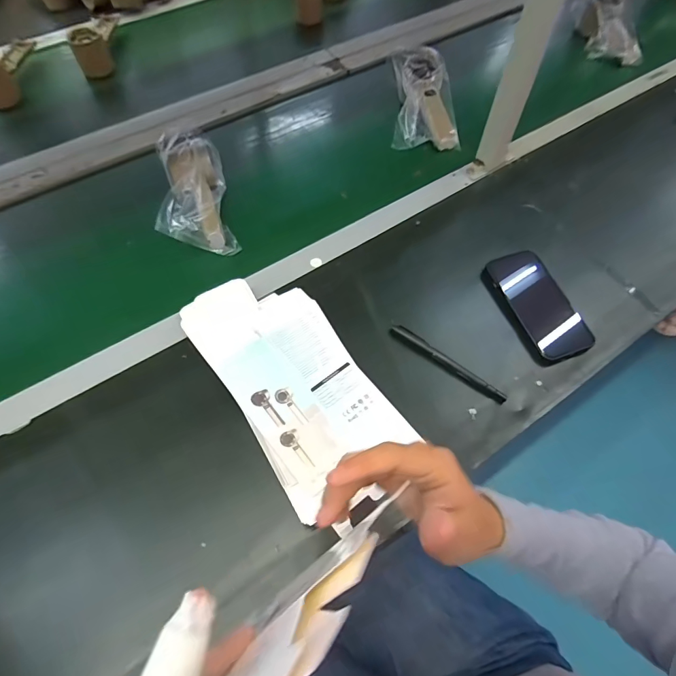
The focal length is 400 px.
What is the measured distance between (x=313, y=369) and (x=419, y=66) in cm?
55.5

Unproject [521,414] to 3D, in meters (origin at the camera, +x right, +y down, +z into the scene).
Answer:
(0.197, 0.084, 0.431)

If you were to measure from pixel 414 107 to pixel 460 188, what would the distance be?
0.165 m

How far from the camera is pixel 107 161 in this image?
61.6cm

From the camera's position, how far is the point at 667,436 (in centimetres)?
154.6

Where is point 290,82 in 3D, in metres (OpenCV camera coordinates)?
(-0.085, -0.448, 0.753)

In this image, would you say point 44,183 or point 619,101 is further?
point 619,101

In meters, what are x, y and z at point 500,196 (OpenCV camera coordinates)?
(0.240, -0.205, 0.619)

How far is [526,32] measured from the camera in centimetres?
49.5

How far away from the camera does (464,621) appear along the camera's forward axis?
1.393 feet

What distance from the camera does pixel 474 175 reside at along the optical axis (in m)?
0.623

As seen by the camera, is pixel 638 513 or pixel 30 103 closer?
pixel 30 103

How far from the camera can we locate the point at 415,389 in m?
0.450

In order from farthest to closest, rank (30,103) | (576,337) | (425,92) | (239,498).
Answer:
(30,103) > (425,92) > (576,337) > (239,498)

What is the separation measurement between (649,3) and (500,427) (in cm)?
118.7

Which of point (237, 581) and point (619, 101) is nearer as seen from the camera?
point (237, 581)

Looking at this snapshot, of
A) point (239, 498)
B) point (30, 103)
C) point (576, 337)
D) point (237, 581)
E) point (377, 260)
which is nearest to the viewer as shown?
point (237, 581)

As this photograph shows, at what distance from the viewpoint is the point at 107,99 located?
0.762 m

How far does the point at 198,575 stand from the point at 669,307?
0.625 m

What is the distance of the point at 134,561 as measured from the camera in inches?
13.58

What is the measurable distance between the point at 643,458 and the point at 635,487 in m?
0.149

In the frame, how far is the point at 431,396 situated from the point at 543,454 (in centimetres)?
148.2

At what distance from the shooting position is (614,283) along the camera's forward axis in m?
0.533
